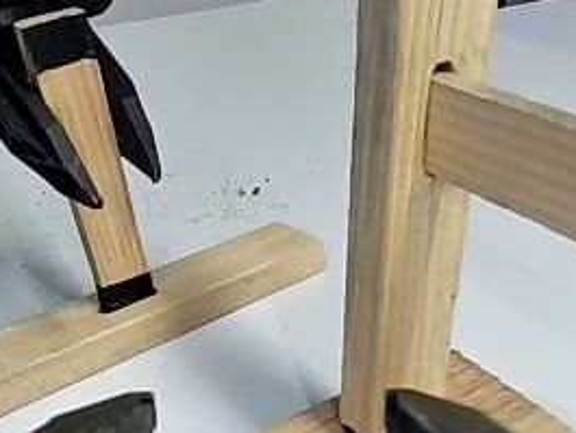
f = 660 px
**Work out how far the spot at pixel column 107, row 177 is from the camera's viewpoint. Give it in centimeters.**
The spot at pixel column 107, row 177 sits about 30.0 cm away.

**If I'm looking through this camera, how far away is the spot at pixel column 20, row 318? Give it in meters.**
It's about 0.335 m away.

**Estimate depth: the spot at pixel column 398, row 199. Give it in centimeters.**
About 19.8 cm.

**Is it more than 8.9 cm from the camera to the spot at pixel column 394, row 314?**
Yes

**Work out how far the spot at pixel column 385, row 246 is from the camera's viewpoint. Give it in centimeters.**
It's about 20.3 cm away.

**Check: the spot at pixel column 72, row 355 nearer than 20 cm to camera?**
No

